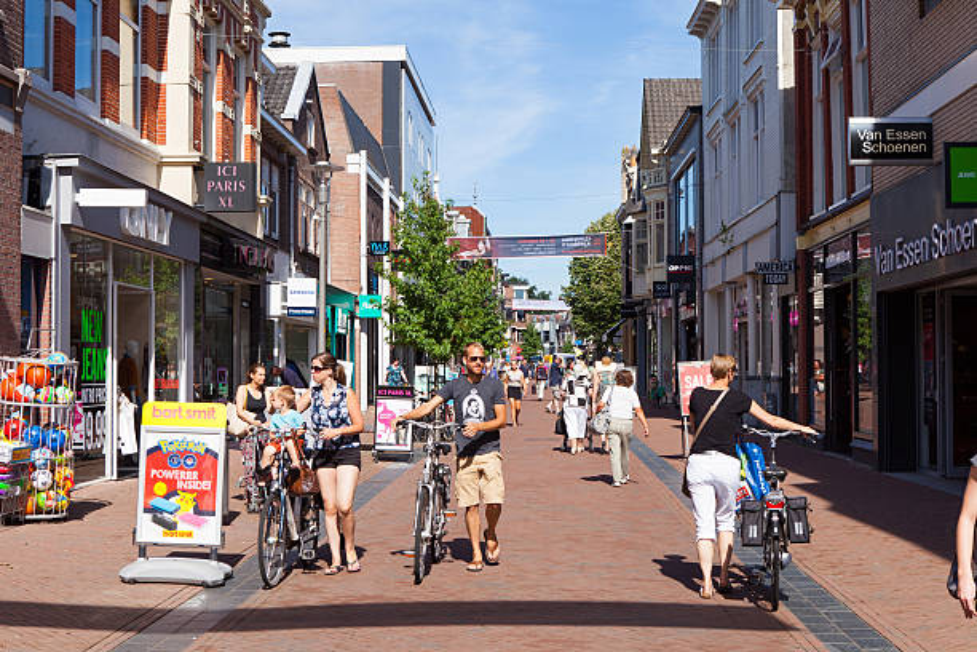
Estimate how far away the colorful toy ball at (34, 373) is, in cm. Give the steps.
Edges: (17, 375), (51, 375)
Real size ≈ 33.9 cm
Apparent size = 51 − 17 = 34 px
Focal length ≈ 1140 px
Distance = focal length × real size / apparent size = 1140 × 33.9 / 34 = 1136.6 cm
